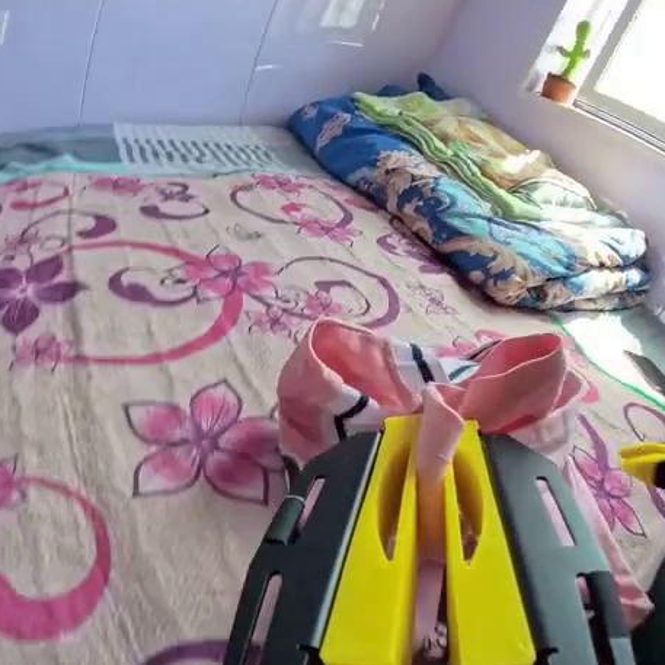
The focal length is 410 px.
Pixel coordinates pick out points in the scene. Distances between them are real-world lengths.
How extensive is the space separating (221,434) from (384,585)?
0.276m

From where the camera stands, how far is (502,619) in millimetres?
53

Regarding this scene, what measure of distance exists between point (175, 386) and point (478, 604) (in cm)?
33.7

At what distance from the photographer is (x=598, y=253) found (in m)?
0.754

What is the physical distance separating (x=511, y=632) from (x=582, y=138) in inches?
57.05

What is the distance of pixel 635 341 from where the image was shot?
0.788m

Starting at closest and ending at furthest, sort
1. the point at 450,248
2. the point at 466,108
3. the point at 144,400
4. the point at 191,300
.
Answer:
the point at 144,400 → the point at 191,300 → the point at 450,248 → the point at 466,108

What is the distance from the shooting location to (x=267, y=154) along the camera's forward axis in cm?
116.1

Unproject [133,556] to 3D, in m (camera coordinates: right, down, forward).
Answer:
(-0.132, 0.128, 0.219)

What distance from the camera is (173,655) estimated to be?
0.172 metres

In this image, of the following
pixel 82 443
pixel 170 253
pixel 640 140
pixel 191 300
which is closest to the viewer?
pixel 82 443

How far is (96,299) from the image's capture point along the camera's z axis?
425 millimetres

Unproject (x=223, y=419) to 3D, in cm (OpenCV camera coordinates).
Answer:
(-9.2, 6.8, 33.4)

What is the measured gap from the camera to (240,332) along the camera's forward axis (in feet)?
1.436

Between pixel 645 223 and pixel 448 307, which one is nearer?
pixel 448 307

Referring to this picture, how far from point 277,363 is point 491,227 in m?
0.536

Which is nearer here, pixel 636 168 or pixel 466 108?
pixel 636 168

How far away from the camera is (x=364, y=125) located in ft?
3.606

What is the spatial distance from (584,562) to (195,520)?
0.252 metres

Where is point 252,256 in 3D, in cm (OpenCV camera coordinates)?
(-11.4, -10.8, 58.7)

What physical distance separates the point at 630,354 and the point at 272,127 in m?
1.334

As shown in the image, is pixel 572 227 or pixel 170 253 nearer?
pixel 170 253

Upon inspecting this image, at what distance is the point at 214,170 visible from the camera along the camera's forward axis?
36.18 inches
